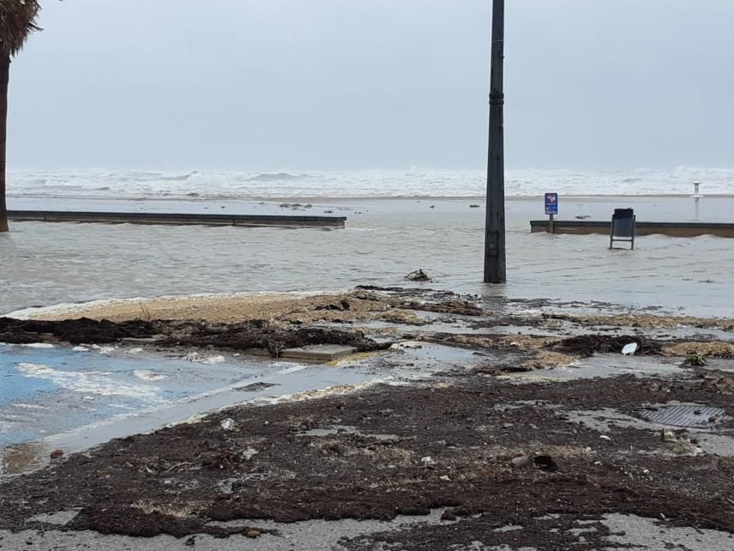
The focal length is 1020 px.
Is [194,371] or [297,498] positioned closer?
[297,498]

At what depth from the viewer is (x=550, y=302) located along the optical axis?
1351cm

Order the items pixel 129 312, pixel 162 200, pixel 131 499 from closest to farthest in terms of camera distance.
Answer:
pixel 131 499 → pixel 129 312 → pixel 162 200

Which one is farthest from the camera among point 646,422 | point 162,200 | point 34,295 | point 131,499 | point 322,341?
point 162,200

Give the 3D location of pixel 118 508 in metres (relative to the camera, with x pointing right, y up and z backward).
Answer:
(-1.13, -1.06, -4.66)

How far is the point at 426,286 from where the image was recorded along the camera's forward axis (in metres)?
15.9

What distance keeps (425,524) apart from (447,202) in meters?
63.1

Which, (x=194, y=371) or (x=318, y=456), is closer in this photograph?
(x=318, y=456)

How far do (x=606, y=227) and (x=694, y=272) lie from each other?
1180 centimetres

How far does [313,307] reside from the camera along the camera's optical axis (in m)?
12.2

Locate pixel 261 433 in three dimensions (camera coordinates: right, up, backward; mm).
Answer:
(-612, -922, -5944)

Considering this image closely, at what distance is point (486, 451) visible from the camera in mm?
5547

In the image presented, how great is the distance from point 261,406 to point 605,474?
2.55 meters

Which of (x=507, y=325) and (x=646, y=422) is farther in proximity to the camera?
(x=507, y=325)

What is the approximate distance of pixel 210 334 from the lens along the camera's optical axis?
9971 millimetres

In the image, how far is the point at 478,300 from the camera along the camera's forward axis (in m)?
13.6

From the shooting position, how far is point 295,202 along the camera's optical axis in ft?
211

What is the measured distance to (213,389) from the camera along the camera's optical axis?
763 centimetres

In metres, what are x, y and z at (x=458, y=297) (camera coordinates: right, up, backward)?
(1.26, -0.30, -14.03)

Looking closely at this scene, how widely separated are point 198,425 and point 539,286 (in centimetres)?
1035

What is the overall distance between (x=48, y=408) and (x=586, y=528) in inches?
159

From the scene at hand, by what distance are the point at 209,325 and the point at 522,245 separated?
16.1 meters

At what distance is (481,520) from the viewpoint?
4.45 metres
